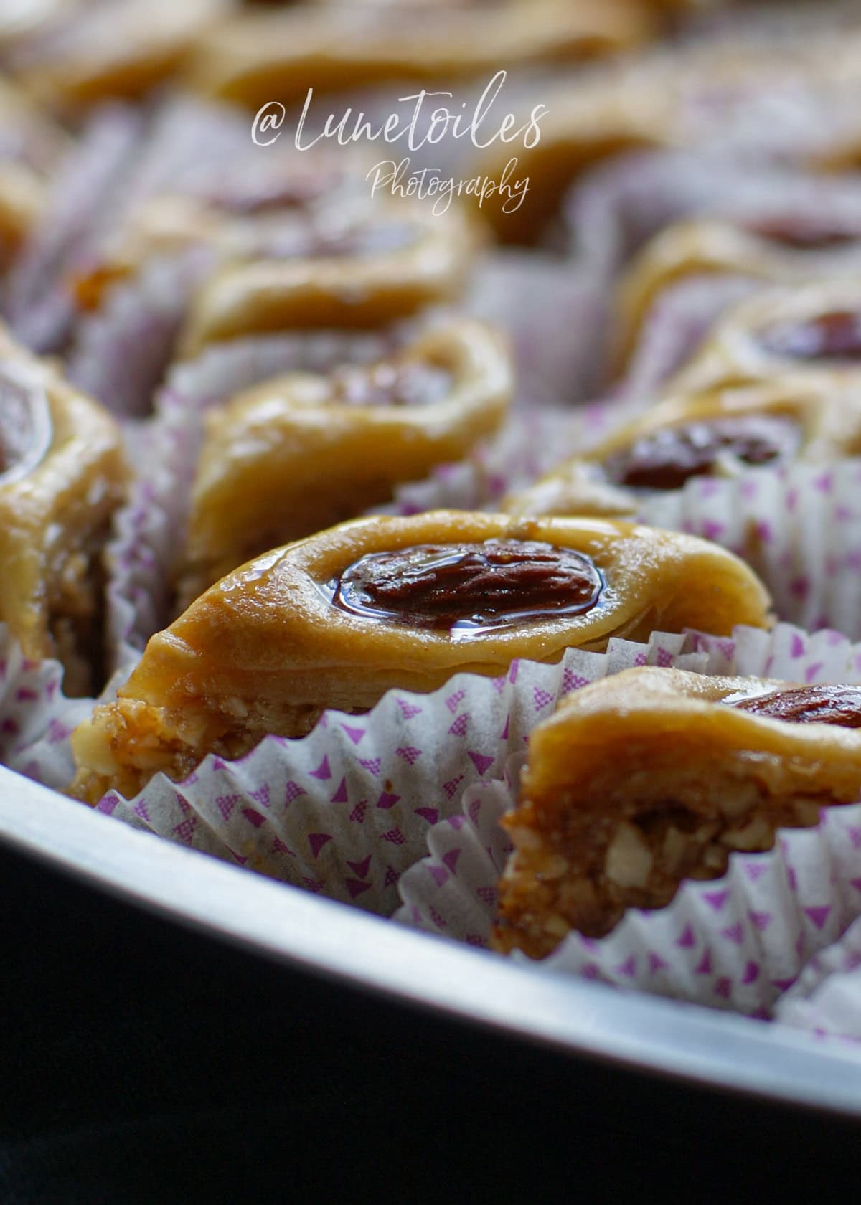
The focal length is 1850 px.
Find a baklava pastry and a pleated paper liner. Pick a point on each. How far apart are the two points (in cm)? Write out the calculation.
Baklava pastry: at (394, 627), depth ≈ 15.2 cm
Pleated paper liner: at (369, 780), depth ≈ 15.4 cm
Difference across the image ≈ 1.3 cm
Depth difference = 15.4 - 15.2 = 0.2 cm
Distance = √(difference across the image² + depth difference²) = √(1.3² + 0.2²) = 1.3 cm
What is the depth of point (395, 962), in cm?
12.2
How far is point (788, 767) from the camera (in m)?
0.135
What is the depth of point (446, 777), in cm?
15.5
